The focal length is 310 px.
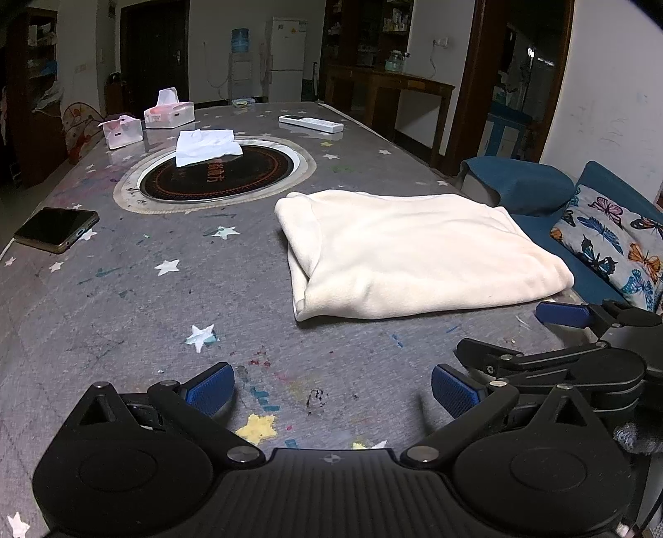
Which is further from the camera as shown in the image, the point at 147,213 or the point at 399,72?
the point at 399,72

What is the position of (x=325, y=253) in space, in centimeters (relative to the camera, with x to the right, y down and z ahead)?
(-0.6, -2.8, 22.8)

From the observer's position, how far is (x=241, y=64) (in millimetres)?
3479

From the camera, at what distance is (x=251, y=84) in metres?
3.734

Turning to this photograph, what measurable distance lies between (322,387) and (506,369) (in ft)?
0.354

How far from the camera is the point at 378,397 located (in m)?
0.175

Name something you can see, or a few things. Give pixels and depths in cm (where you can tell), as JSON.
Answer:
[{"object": "cream garment", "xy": [414, 257], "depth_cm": 24.4}, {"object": "dark smartphone", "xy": [56, 229]}, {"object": "grey star-patterned table", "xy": [124, 290], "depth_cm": 21.6}]

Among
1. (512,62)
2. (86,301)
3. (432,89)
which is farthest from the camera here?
(512,62)

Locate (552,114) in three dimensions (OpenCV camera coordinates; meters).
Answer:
(1.321, -1.065, 1.273)

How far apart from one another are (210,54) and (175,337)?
4.929 metres

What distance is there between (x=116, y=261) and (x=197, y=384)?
0.705ft

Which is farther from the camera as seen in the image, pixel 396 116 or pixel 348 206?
pixel 396 116

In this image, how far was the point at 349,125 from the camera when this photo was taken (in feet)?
2.168

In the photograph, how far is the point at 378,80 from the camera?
175.2cm

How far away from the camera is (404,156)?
0.519 meters

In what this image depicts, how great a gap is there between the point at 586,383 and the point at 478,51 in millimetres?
2562

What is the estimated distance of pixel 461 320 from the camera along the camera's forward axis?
0.227 m

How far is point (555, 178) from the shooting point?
110.5 centimetres
